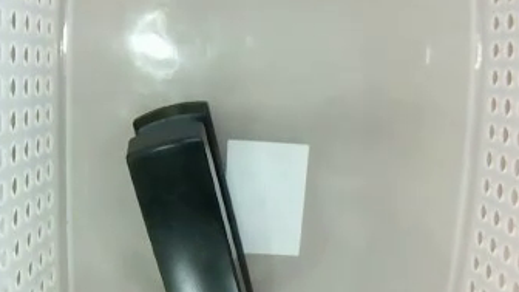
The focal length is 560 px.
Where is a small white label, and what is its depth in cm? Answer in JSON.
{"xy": [266, 196], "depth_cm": 24.3}
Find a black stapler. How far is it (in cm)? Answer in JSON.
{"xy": [198, 246], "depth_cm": 19.8}
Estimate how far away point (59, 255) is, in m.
0.248
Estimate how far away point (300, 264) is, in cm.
24.7
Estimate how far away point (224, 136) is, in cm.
24.0
